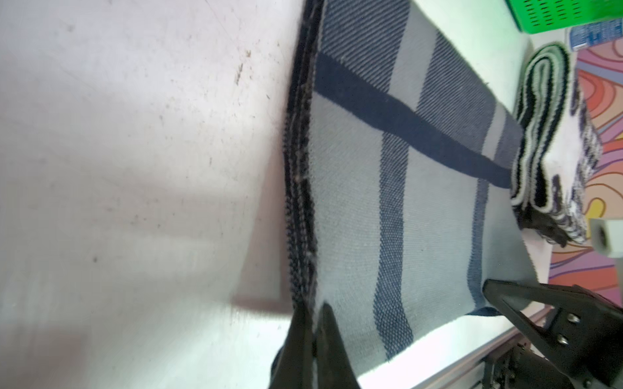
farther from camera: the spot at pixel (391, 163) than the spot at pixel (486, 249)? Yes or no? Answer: no
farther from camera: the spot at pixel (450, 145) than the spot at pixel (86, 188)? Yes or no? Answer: yes
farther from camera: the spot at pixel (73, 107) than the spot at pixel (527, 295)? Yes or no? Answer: no
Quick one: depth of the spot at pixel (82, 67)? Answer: 79 mm
